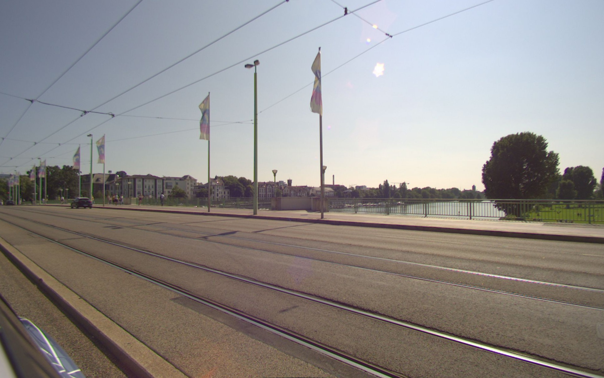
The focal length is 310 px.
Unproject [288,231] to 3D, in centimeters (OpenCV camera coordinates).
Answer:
(-35, 177, 1303)

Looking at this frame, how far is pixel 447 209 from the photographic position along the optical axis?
1818 centimetres

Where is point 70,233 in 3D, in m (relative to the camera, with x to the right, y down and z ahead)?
(-8.43, 1.65, 11.66)

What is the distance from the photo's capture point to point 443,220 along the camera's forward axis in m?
16.3

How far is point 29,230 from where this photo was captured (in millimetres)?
13269

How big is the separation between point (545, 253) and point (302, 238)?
6409 millimetres

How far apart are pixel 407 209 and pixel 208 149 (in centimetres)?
1653

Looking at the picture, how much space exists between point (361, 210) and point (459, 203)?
6347 mm

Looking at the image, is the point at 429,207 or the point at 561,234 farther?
the point at 429,207

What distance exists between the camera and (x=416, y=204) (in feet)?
63.7

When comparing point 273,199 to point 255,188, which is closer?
point 255,188

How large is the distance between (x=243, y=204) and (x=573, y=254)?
25.8 m

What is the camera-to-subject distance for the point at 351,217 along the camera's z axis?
63.3 ft

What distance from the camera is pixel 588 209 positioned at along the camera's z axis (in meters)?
14.2

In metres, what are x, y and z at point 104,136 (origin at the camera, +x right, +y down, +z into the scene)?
(-27.30, -7.11, 44.44)

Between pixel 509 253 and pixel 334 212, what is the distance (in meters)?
15.8

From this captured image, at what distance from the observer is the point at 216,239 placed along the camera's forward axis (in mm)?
9577

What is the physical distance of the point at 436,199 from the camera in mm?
18583

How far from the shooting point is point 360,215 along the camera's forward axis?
2034 cm

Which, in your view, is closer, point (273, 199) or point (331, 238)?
point (331, 238)

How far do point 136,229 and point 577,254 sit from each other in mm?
14548

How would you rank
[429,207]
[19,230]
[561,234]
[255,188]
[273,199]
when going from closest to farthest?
[561,234]
[19,230]
[429,207]
[255,188]
[273,199]

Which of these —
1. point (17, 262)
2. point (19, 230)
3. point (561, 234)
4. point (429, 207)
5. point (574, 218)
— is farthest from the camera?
point (429, 207)
